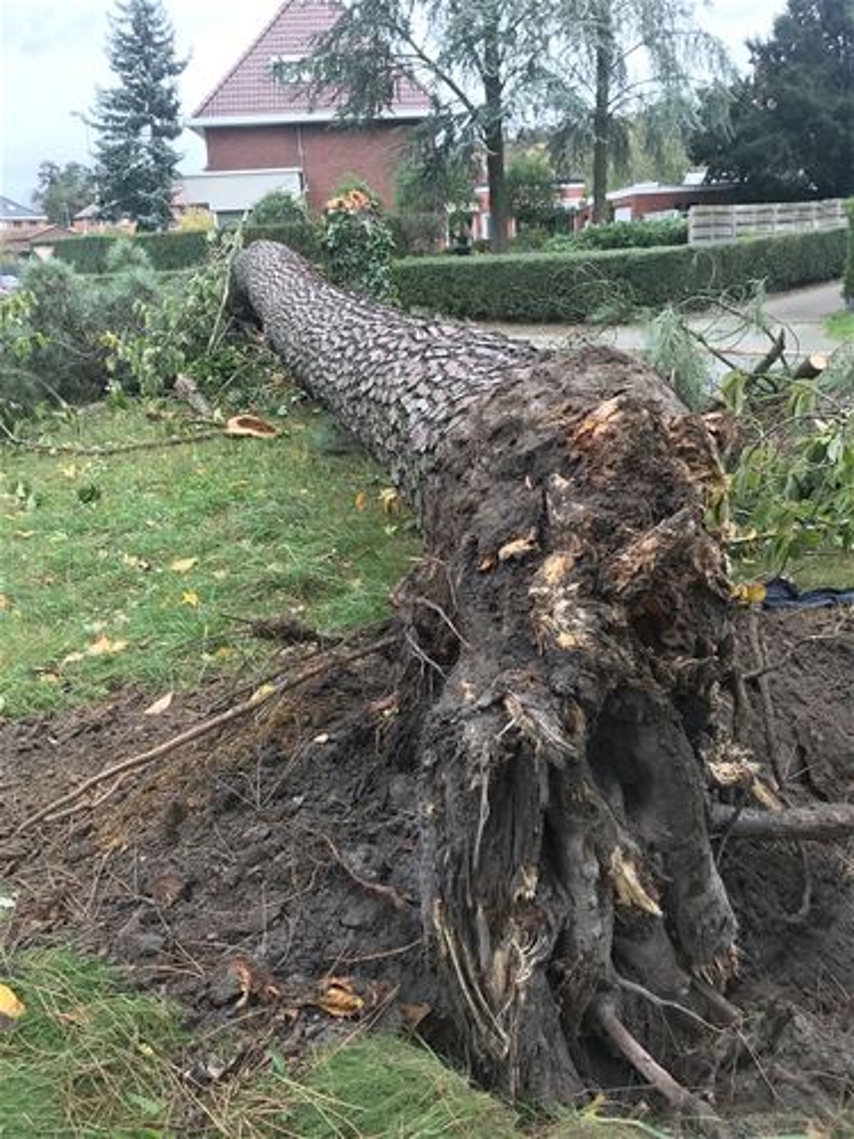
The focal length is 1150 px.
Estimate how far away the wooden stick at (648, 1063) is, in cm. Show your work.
Edge pixels: (596, 1004), (722, 1136)
Actual size ~ 29.1 cm
Size in the image = sqrt((722 - 596)**2 + (1136 - 1004)**2) = 182 px
Depth = focal length * actual size / size in the image = 1150 * 29.1 / 182 = 183.9 cm
